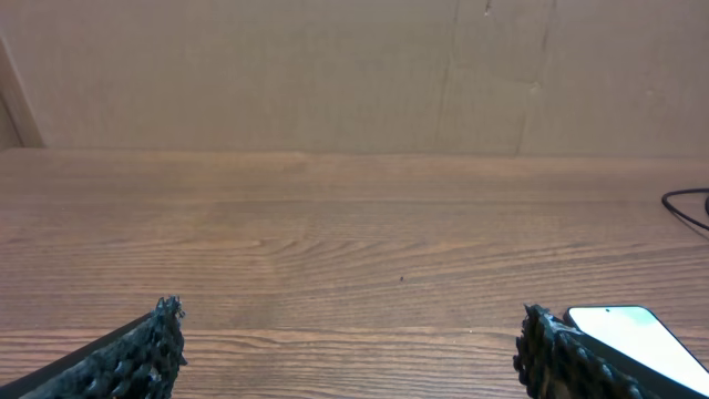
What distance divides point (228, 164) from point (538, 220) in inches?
17.91

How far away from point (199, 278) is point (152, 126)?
365 mm

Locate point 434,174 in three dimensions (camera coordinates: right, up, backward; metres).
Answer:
(0.123, 0.040, -0.559)

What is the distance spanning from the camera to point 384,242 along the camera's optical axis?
405mm

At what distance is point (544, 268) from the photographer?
0.372 meters

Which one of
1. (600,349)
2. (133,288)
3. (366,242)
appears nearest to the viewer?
(600,349)

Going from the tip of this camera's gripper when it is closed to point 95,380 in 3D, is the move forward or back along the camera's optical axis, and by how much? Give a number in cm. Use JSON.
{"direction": "back", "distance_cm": 3.0}

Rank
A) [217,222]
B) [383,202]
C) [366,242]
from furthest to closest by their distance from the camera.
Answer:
[383,202] > [217,222] > [366,242]

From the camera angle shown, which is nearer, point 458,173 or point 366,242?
point 366,242

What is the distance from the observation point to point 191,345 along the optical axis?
0.927 feet

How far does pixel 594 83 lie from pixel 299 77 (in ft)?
1.566

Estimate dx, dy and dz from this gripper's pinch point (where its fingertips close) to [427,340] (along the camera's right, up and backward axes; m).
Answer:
(0.059, -0.080, -0.197)

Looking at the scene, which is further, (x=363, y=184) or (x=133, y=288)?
(x=363, y=184)

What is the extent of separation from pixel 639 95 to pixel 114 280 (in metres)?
0.789

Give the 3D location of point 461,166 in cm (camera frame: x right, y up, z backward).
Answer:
(17.2, 5.5, -58.6)

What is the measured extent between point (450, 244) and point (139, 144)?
0.534 meters

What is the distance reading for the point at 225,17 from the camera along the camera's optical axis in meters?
0.517

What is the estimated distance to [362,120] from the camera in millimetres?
598

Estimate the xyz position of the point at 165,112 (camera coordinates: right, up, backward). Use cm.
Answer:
(-30.9, 14.3, -58.1)

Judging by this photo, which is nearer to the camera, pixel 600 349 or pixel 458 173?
pixel 600 349

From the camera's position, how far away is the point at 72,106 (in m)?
0.574

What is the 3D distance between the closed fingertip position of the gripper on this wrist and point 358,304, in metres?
0.237

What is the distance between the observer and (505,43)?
21.56 inches

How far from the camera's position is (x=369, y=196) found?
19.38 inches

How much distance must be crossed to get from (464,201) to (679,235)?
0.253m

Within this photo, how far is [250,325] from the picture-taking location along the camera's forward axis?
0.301 meters

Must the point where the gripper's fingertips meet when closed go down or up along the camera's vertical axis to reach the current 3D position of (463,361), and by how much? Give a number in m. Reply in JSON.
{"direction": "down", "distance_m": 0.090}
